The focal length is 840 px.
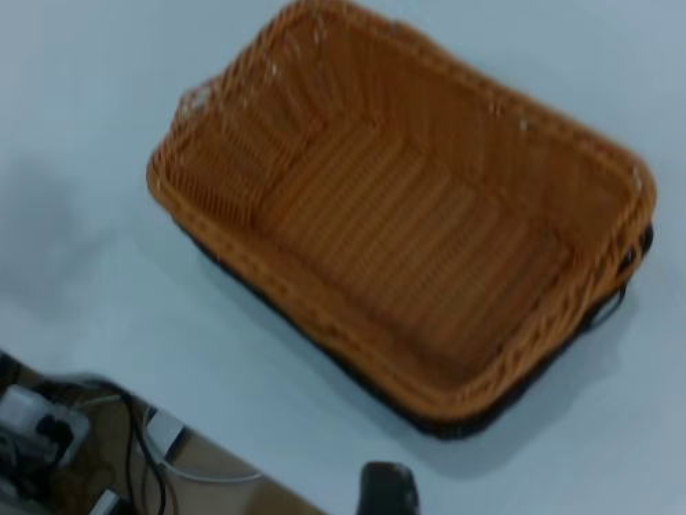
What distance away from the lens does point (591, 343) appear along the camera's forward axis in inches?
23.18

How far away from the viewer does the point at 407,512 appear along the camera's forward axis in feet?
0.350

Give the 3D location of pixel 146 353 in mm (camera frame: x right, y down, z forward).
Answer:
(-154, 75, 650)

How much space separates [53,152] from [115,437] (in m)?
0.909

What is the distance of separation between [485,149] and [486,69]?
0.166 m

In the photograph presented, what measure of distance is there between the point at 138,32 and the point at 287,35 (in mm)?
264

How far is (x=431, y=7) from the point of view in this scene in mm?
752

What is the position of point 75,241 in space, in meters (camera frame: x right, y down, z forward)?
(-0.230, -0.014, 0.712)

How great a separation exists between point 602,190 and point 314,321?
0.606ft

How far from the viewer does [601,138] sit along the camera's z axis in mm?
492

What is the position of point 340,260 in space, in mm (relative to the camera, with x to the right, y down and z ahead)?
(-1, 2, 600)

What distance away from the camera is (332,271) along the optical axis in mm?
598

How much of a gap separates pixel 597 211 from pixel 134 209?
38.6 cm

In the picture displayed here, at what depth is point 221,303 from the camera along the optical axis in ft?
2.157

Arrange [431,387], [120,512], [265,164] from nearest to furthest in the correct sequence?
[431,387]
[265,164]
[120,512]

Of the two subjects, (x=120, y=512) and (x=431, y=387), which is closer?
(x=431, y=387)

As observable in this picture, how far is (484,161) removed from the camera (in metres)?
0.580

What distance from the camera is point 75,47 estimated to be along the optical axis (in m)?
0.815

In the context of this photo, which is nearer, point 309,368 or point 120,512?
point 309,368

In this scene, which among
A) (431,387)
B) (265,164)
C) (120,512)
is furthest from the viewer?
(120,512)

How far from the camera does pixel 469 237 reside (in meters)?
0.588

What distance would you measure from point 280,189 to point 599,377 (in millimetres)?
266

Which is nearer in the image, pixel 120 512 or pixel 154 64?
pixel 154 64
